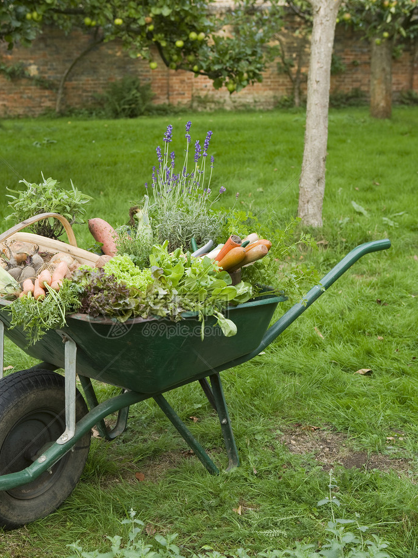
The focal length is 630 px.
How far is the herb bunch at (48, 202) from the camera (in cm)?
259.6
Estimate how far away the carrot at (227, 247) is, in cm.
218.2
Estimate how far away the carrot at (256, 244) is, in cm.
220.1
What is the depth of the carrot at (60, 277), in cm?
211.5
